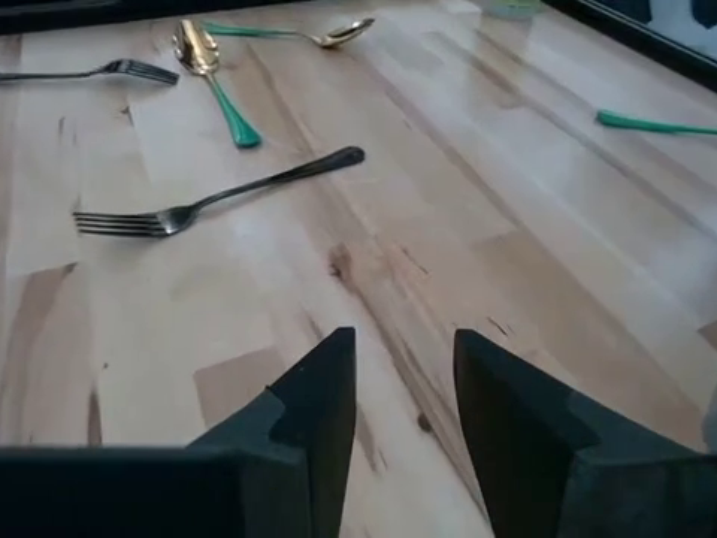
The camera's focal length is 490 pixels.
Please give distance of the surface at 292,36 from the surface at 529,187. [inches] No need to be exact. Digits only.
13
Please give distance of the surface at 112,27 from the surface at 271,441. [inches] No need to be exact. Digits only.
24
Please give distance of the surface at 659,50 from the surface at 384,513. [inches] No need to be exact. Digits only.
22
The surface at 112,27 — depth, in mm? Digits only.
537
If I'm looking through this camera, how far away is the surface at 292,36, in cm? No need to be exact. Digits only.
54
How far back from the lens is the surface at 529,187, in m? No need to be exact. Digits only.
0.36
